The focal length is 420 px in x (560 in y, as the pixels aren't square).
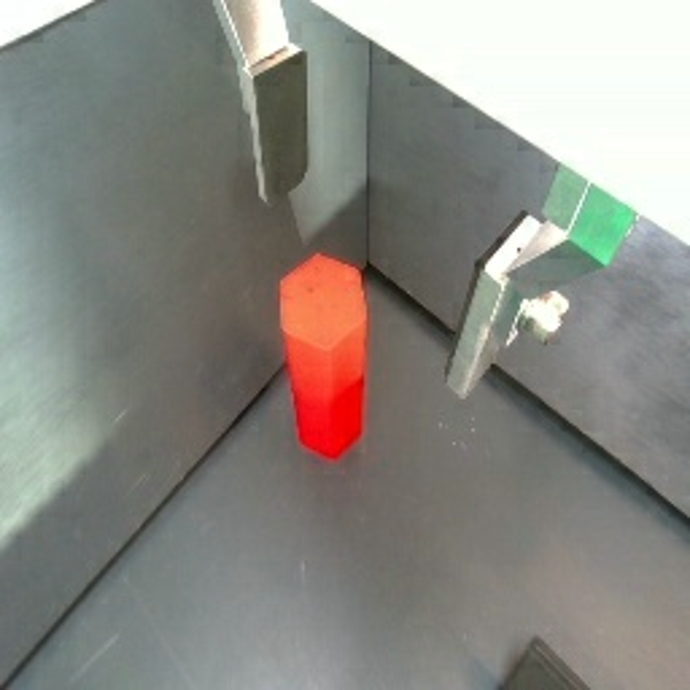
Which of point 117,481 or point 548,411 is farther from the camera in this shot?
point 548,411

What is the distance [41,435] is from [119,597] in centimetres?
8.7

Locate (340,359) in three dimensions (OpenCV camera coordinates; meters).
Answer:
(0.002, 0.005, 0.227)

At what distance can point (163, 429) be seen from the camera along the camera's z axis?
274mm

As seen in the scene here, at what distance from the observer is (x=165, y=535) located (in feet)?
0.898

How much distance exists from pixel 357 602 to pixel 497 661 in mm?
83

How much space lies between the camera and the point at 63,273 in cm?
24.3

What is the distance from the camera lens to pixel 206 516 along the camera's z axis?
0.917ft

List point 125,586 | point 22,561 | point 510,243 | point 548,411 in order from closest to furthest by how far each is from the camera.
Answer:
point 510,243 < point 22,561 < point 125,586 < point 548,411

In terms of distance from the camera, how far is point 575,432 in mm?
303

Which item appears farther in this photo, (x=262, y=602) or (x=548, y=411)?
(x=548, y=411)

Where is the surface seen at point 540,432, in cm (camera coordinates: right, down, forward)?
(14.7, 4.6, 30.3)

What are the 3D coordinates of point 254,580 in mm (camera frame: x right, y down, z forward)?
(-51, 108, 261)

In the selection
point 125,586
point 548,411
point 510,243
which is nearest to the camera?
point 510,243

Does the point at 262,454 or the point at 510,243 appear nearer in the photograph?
the point at 510,243

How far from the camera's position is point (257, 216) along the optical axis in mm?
308

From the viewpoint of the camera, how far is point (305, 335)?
0.715ft

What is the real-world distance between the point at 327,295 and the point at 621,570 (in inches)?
8.80

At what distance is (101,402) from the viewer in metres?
0.254

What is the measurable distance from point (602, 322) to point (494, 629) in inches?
6.55

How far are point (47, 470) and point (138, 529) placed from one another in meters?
0.062

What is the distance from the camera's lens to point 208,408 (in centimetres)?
29.1

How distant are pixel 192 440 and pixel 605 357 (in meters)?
0.281
